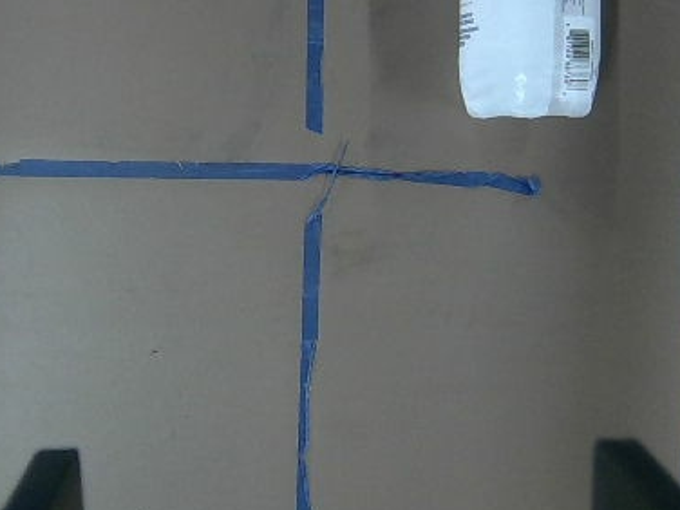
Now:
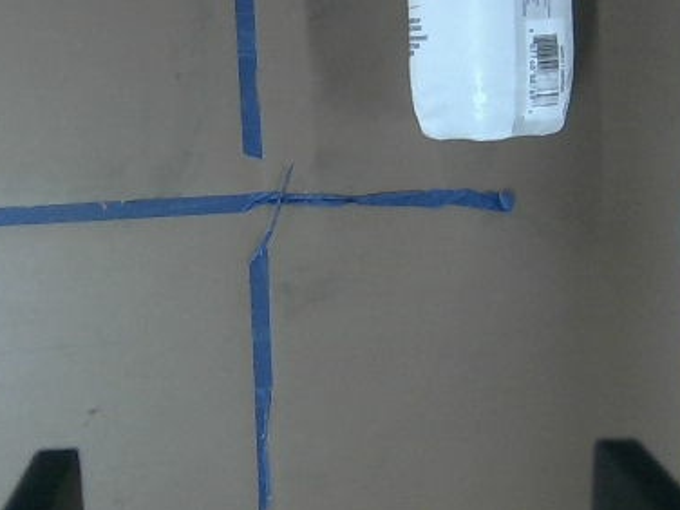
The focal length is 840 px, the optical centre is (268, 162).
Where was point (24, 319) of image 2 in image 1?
[100, 262]
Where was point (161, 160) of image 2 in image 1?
[234, 128]
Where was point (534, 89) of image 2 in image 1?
[568, 74]
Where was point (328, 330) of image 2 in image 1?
[370, 291]
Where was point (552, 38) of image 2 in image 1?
[585, 33]
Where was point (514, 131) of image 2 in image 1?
[549, 110]
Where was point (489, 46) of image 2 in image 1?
[531, 35]
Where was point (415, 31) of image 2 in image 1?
[466, 24]
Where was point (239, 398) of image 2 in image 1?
[286, 349]
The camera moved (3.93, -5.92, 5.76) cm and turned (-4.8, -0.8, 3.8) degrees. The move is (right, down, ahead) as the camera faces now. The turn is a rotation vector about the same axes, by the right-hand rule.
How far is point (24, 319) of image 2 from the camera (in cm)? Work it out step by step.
Same point in image 1: (100, 262)
Lens distortion: small
Without the rotation = (100, 262) rotated by (4.8, 0.8, -3.8) degrees = (118, 201)
Parallax in y = 201 - 319 = -118 px
Pixels from centre = 201 - 162 = 39 px
Depth = (focal length * move down - pixels from centre * move ahead) / parallax = (840 * (-5.92) - 39 * 5.76) / (-118) = (-4972.8 - 224.64) / (-118) = -5197.44 / (-118) = 44.0 cm
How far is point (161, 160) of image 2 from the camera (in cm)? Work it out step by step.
Same point in image 1: (234, 128)
Lens distortion: small
Without the rotation = (234, 128) rotated by (4.8, 0.8, -3.8) degrees = (241, 59)
Parallax in y = 59 - 160 = -101 px
Pixels from centre = 59 - 162 = -103 px
Depth = (focal length * move down - pixels from centre * move ahead) / parallax = (840 * (-5.92) - (-103) * 5.76) / (-101) = (-4972.8 - (-593.28)) / (-101) = -4379.52 / (-101) = 43.4 cm
